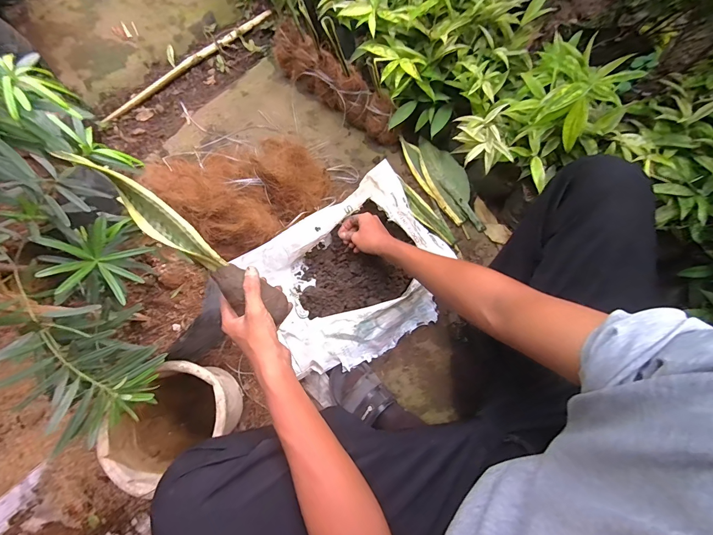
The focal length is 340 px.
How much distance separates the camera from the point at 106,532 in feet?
2.320

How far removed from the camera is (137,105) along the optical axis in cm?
96.0

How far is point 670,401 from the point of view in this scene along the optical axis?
0.219 metres

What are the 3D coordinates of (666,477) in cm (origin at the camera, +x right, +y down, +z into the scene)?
(19.2, 13.0, 21.2)

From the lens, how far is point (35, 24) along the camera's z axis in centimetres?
97.3

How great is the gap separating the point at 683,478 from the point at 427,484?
0.335 meters

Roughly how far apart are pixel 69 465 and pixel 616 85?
1.295m

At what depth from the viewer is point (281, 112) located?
0.881 m

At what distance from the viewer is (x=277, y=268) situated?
76.0cm

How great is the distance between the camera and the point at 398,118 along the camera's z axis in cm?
78.9

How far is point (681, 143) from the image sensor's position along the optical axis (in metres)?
0.553

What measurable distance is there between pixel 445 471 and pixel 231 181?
2.287 feet

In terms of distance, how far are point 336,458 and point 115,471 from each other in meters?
0.482

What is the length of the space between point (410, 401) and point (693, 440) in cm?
57.5

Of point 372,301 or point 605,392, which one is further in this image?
point 372,301

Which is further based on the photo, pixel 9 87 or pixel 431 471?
pixel 431 471

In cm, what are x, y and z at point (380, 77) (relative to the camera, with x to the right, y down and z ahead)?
(4.9, -38.7, 69.8)

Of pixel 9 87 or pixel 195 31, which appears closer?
pixel 9 87

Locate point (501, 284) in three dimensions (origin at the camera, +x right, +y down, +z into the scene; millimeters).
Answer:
(184, 21, 432)

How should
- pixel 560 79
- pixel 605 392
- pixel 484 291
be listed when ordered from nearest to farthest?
1. pixel 605 392
2. pixel 484 291
3. pixel 560 79

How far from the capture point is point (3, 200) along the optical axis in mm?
370

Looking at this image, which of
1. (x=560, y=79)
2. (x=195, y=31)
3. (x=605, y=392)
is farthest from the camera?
(x=195, y=31)

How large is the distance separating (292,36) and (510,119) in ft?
1.798
